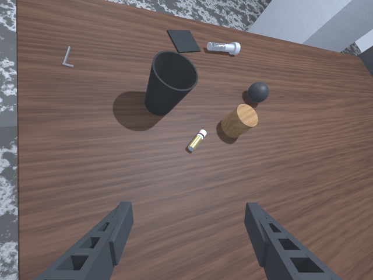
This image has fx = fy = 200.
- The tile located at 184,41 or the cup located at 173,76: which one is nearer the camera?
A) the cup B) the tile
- A
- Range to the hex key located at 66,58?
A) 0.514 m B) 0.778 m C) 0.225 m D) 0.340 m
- D
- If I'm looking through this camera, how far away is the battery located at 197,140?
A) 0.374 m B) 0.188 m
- A
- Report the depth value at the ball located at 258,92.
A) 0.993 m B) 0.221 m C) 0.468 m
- C
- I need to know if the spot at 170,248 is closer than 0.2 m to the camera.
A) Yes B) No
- B
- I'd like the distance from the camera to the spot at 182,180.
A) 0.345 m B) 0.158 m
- A
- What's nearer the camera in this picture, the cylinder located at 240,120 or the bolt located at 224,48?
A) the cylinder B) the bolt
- A
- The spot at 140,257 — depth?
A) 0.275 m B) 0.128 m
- A
